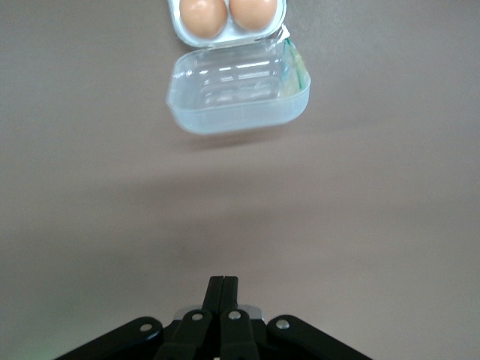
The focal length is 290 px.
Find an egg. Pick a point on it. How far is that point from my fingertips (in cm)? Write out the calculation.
Where the fingertips would meet: at (224, 293), depth ≈ 16.4 cm
Egg: at (204, 16), depth ≈ 24.0 cm
Forward = object depth − fingertip depth = 24.0 − 16.4 = 7.6 cm
Right of the fingertips ≈ -2.1 cm
Down from the fingertips ≈ -20.1 cm
Total distance = √(forward² + right² + down²) = √(7.6² + (-2.1)² + (-20.1)²) = 21.6 cm
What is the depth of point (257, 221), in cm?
34.5
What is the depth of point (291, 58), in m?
0.237
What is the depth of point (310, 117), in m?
0.311
